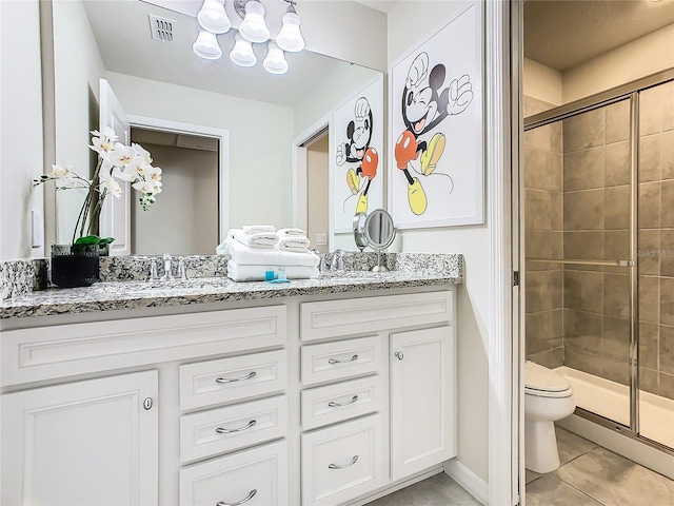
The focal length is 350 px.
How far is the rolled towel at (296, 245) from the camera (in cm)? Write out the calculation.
Edges: (278, 243), (309, 244)
Actual size ~ 13.7 cm
Apparent size = sqrt((309 - 278)**2 + (244 - 243)**2) = 31 px
Depth = focal length * actual size / apparent size = 350 * 13.7 / 31 = 154.7 cm
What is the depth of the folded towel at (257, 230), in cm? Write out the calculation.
Edges: (242, 230), (276, 228)
Actual size ~ 14.5 cm
Apparent size = sqrt((276 - 242)**2 + (230 - 228)**2) = 34 px
Depth = focal length * actual size / apparent size = 350 * 14.5 / 34 = 149.3 cm
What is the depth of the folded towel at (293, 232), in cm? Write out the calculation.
Edges: (276, 232), (306, 232)
Actual size ~ 14.1 cm
Apparent size = 306 - 276 = 30 px
Depth = focal length * actual size / apparent size = 350 * 14.1 / 30 = 164.5 cm
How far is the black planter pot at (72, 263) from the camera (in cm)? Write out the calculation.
Edges: (50, 266), (99, 266)
Actual size ~ 16.5 cm
Apparent size = 99 - 50 = 49 px
Depth = focal length * actual size / apparent size = 350 * 16.5 / 49 = 117.9 cm
